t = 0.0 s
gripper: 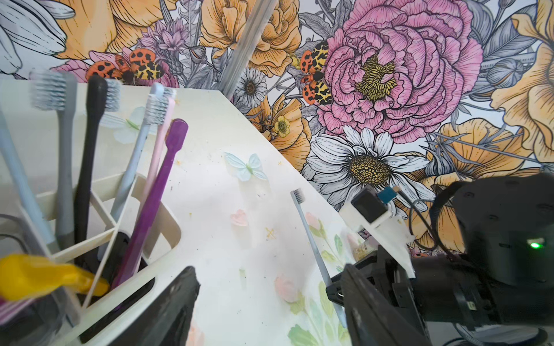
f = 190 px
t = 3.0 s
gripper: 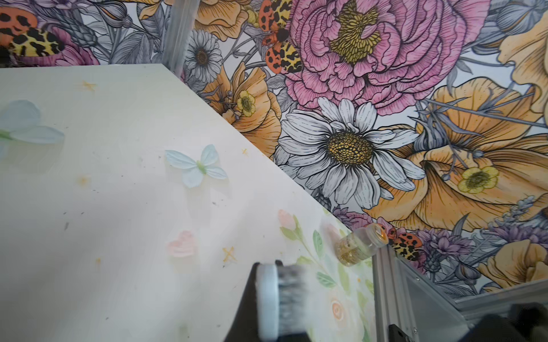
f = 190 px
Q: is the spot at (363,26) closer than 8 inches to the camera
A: No
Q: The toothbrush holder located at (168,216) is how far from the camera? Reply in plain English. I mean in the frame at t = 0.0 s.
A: It's about 6.6 inches away.
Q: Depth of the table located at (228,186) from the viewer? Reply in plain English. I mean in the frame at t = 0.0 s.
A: Somewhere near 15.5 inches.
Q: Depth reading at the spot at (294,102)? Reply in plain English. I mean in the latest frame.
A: I'd estimate 19.0 inches.
